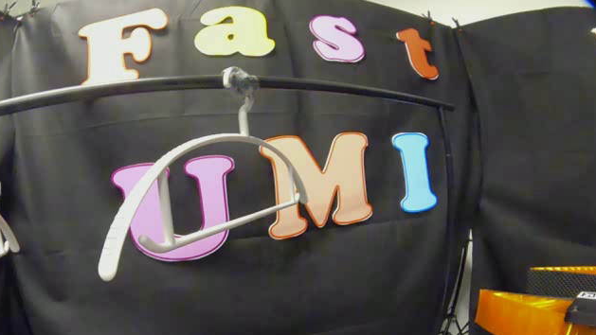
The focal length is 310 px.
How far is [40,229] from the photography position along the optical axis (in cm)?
41.6

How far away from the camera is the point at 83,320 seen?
0.410 metres

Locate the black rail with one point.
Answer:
(154, 84)

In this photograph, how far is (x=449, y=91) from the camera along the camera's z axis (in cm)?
75.8

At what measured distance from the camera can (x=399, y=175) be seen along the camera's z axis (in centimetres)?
67.4

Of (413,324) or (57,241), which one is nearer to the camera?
(57,241)

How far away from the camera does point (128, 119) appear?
1.655 ft

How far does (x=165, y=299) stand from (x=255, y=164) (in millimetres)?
346

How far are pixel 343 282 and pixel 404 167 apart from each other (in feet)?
1.058

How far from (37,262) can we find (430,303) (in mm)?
948

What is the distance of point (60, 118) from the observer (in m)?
0.459

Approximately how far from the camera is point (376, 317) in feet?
2.047

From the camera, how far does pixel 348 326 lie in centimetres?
59.3

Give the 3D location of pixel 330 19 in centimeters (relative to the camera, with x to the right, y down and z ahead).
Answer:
(10.0, -41.8, 66.5)

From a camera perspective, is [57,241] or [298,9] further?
[298,9]

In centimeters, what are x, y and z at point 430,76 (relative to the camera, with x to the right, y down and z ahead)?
(36.9, -29.4, 73.9)

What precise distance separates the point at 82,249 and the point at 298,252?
16.86 inches
